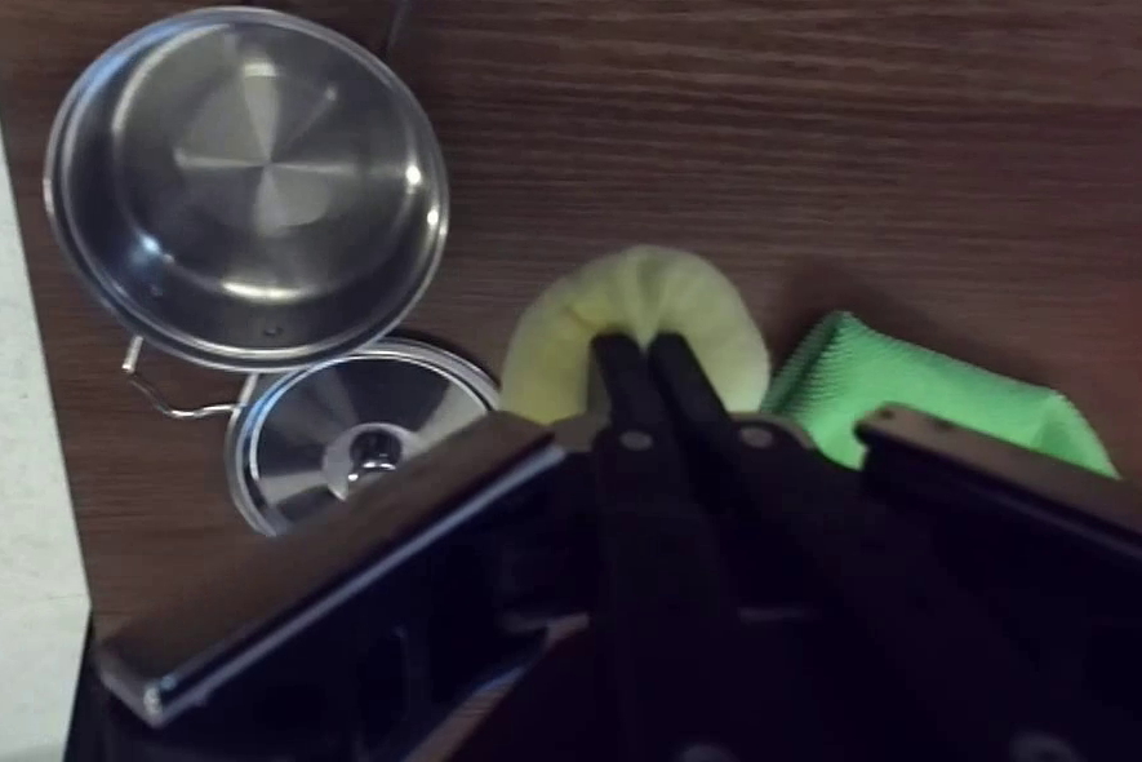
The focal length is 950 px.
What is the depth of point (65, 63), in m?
0.245
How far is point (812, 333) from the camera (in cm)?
28.5
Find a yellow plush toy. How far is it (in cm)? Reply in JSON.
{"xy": [644, 292], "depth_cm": 16.5}
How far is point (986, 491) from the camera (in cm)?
10.8
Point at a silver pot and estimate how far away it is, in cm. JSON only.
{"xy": [249, 172], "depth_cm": 25.5}
